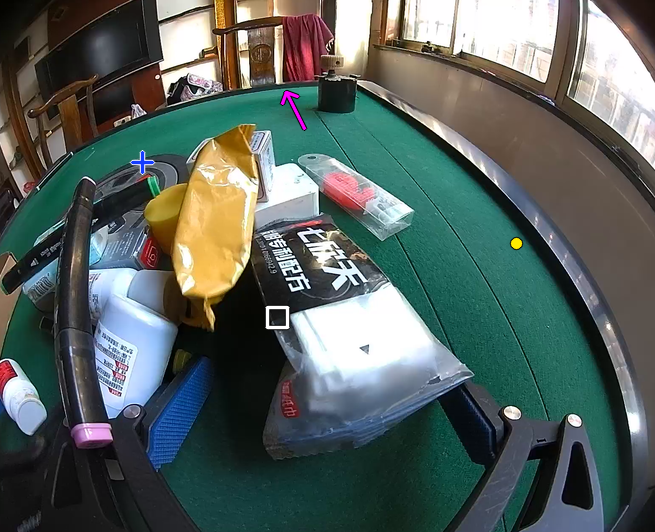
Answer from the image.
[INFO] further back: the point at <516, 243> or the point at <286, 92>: the point at <286, 92>
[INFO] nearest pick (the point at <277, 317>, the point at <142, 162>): the point at <277, 317>
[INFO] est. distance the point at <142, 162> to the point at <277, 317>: 0.35 m
